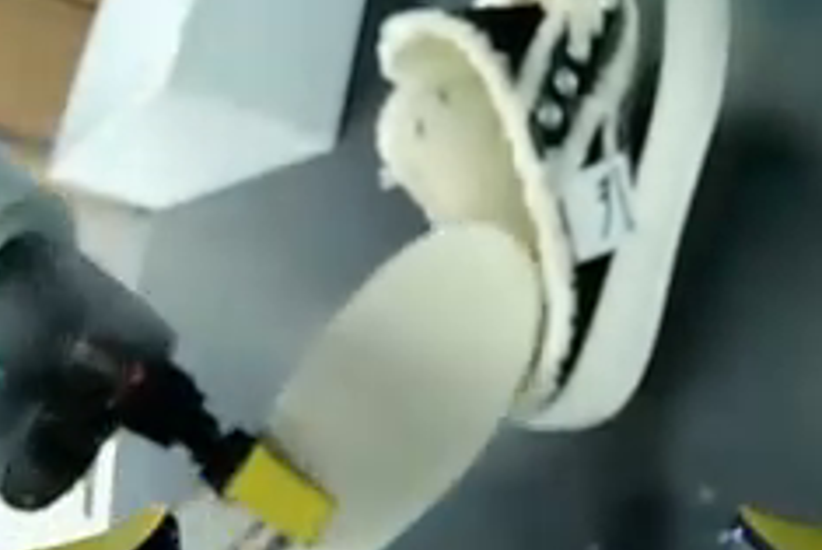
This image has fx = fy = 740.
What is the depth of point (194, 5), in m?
0.471
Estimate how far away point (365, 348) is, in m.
0.289
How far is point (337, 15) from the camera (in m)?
0.557
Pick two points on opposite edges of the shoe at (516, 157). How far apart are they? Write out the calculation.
Physical span ≈ 13.8 cm
Endpoints: (383, 157), (701, 157)
Apparent span = 701 - 383 = 318 px
